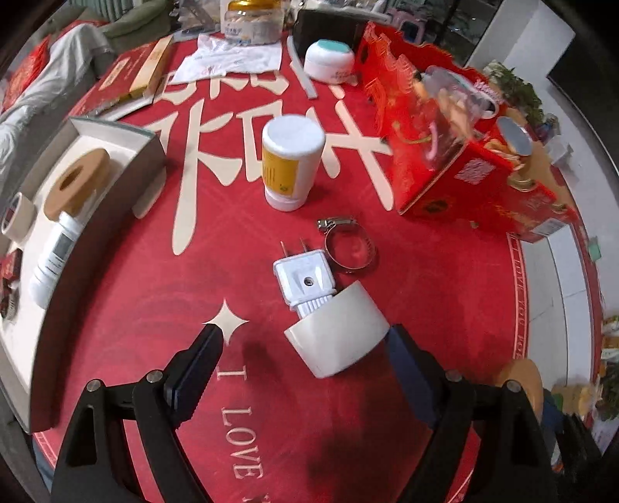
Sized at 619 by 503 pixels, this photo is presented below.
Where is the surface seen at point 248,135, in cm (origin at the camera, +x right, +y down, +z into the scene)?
(-5.0, -11.6, 18.9)

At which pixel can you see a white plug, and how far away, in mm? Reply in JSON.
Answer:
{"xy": [304, 281], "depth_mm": 137}

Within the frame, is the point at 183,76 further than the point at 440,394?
Yes

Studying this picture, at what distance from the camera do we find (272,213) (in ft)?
0.543

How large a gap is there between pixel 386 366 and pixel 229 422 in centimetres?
10.7

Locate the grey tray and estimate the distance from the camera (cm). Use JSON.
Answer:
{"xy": [151, 155], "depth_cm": 14.4}

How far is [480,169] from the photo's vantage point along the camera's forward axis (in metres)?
0.112

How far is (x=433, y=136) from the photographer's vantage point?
0.399ft

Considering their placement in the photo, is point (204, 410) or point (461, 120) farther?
point (461, 120)

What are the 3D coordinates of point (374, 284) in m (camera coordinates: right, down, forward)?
(0.049, 0.014, 0.159)

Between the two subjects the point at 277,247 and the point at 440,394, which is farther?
the point at 277,247

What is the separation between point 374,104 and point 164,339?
302 mm

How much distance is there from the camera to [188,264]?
0.478 ft

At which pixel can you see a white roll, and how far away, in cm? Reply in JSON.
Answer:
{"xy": [337, 333], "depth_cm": 10.0}

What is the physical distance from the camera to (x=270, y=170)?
5.04 inches

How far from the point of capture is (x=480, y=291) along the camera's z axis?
17.2cm

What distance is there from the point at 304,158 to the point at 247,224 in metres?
0.066

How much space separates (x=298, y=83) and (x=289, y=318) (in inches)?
10.57

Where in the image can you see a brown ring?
(79, 180)

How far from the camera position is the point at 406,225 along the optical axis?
179 mm

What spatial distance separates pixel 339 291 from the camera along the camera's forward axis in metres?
0.154
